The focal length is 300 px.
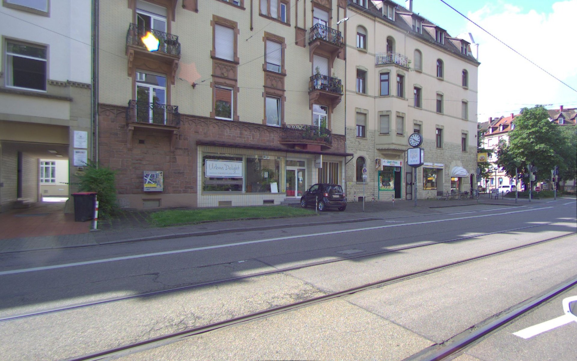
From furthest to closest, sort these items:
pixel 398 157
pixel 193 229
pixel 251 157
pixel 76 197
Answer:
pixel 398 157 > pixel 251 157 > pixel 76 197 > pixel 193 229

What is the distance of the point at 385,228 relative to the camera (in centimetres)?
1042

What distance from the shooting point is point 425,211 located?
18.2 meters

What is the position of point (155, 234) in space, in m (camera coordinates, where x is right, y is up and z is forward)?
(-4.08, -1.50, 8.93)

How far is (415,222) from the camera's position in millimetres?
11964

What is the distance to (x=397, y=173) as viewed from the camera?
27052 mm

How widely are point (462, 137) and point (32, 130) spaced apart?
37.6m

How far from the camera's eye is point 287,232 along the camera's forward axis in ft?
30.3

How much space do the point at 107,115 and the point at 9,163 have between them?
654cm

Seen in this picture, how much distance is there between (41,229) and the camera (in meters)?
8.99

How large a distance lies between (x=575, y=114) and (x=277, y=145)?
88.4m

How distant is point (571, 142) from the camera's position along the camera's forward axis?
48.0m

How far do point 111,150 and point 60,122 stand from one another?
2278 mm

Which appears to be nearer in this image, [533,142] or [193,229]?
[193,229]

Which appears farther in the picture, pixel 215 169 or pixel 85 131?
pixel 215 169

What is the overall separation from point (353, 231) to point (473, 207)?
17034 millimetres

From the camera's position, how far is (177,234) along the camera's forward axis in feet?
30.4

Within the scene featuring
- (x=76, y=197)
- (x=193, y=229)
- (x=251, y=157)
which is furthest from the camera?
(x=251, y=157)

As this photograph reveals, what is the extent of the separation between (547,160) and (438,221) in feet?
148

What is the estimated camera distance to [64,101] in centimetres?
1342

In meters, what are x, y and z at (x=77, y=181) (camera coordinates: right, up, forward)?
(-8.52, 0.06, 11.80)

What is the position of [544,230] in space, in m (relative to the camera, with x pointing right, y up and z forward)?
(8.34, -1.52, 9.72)

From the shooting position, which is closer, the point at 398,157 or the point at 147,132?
the point at 147,132
